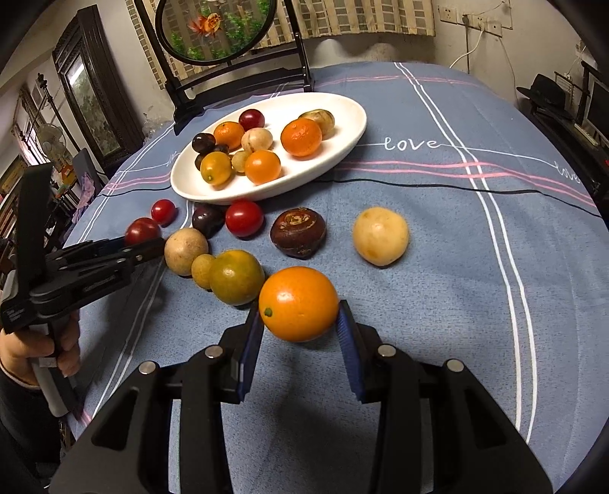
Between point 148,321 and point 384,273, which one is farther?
point 148,321

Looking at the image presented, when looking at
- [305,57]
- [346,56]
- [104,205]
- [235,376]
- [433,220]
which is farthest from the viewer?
[346,56]

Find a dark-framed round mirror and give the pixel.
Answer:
[217,28]

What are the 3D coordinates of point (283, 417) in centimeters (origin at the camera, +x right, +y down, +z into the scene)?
(-1.0, 9.8, 10.9)

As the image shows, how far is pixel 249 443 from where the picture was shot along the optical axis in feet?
0.329

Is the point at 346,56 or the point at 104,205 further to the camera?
the point at 346,56

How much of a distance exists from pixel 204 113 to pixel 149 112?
1.193 meters

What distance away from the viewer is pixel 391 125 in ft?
0.839

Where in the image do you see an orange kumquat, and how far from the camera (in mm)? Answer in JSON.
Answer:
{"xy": [299, 302], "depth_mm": 97}

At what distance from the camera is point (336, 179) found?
217 millimetres

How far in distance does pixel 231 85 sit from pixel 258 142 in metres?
0.354

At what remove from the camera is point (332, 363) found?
0.410 ft

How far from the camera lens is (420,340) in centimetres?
11.9

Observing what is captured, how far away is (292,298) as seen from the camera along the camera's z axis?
0.098 metres

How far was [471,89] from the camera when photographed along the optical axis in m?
0.290

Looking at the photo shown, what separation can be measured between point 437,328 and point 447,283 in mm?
33

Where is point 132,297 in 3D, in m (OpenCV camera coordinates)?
(-0.176, 0.052, 0.194)

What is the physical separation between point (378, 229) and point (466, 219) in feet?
0.293

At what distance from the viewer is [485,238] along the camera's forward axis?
14.4 centimetres
